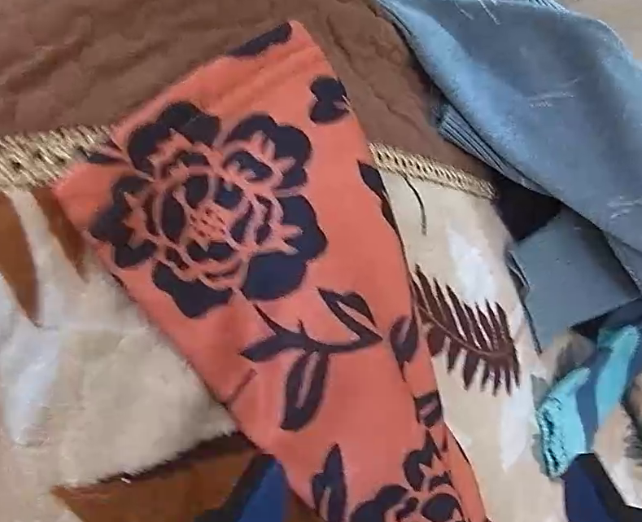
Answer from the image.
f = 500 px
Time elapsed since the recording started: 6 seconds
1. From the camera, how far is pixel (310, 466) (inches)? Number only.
5.5
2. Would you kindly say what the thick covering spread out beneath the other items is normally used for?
Keeping warm in bed
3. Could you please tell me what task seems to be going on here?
Handling or sorting laundry
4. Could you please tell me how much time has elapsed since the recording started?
6 seconds have elapsed since the recording started.
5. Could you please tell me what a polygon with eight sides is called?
An octagon
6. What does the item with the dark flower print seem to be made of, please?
It seems to be made of a soft, smooth fabric.
